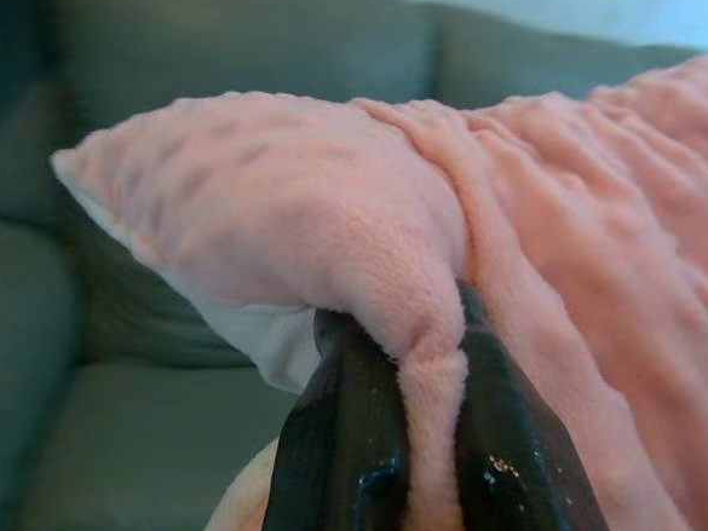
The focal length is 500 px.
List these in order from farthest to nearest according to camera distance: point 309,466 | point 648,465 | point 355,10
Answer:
1. point 355,10
2. point 648,465
3. point 309,466

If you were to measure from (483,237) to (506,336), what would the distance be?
2.4 centimetres

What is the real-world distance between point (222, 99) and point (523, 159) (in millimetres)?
88

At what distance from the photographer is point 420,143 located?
0.411 feet

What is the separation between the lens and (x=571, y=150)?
0.458 ft

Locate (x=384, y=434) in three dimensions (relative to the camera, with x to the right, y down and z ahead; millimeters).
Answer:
(4, 21, 61)

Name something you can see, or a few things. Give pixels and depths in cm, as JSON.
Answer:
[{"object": "white underside", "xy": [264, 336], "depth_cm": 12.8}]

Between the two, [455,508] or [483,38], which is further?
[483,38]

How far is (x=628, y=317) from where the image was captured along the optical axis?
108 millimetres

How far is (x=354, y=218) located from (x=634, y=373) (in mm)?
74

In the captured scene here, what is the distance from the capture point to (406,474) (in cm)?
6.1

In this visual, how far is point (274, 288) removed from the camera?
93mm

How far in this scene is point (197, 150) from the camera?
12.4 centimetres

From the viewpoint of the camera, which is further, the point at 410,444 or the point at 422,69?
the point at 422,69

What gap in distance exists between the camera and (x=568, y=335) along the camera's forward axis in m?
0.099

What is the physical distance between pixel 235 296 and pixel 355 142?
43 millimetres

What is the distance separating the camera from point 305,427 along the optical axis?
6.4 centimetres

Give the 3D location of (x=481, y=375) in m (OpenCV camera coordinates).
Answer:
(0.017, 0.015, 0.064)
